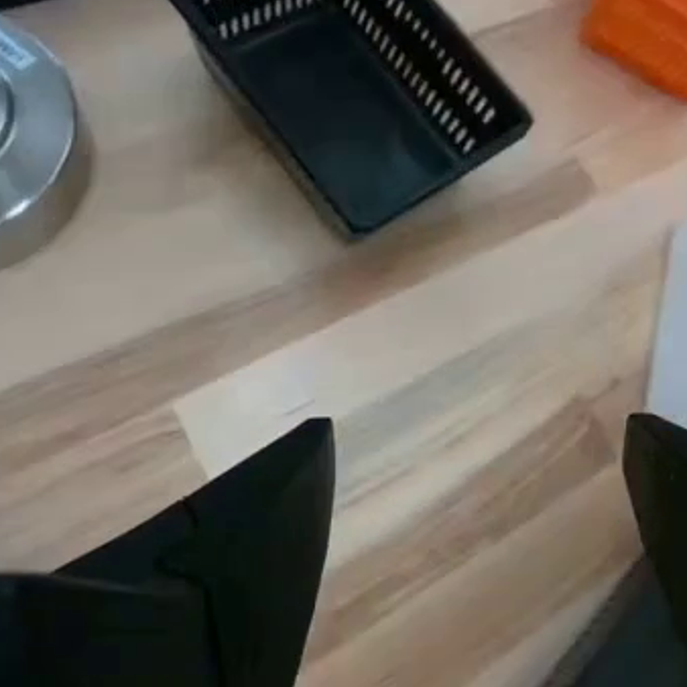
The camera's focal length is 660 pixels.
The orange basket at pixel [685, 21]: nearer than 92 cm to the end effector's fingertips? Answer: Yes
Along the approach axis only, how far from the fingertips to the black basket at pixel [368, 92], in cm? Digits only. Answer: 30.1
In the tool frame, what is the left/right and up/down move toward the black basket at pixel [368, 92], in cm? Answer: left 4.0, up 5.6
